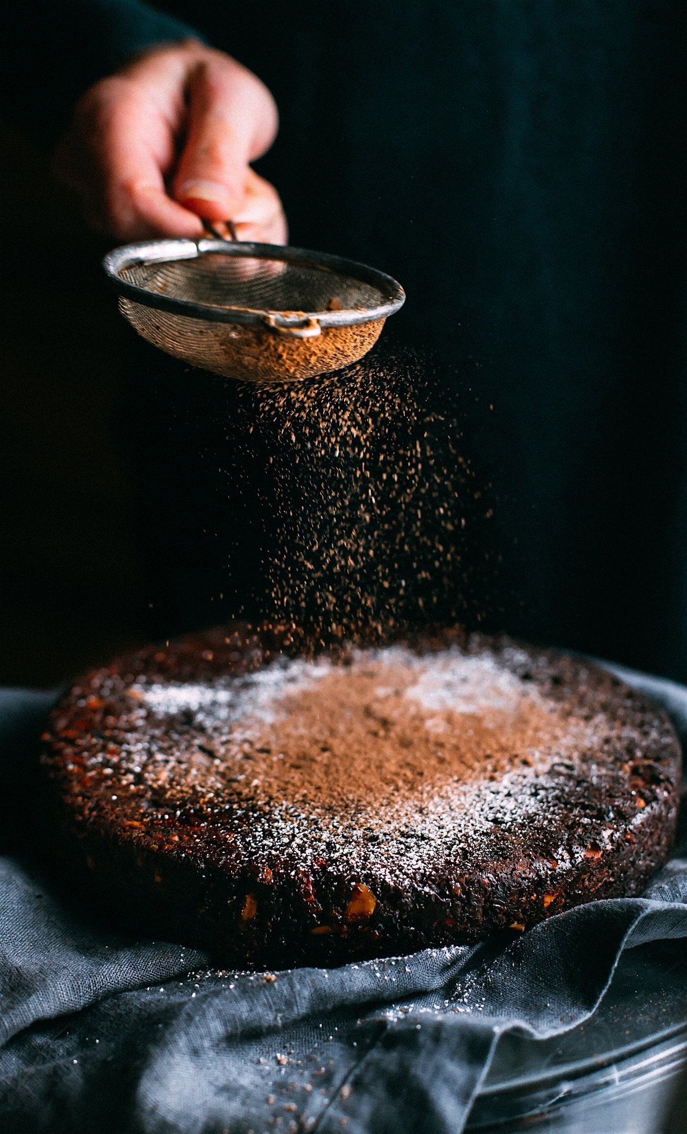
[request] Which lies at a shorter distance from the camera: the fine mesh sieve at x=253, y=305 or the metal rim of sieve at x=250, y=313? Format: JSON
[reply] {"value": "metal rim of sieve"}
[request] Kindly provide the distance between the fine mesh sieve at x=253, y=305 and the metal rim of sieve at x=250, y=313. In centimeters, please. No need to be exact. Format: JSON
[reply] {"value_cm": 7}
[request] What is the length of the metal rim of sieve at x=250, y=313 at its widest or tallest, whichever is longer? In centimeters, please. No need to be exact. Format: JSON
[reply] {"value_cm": 10}
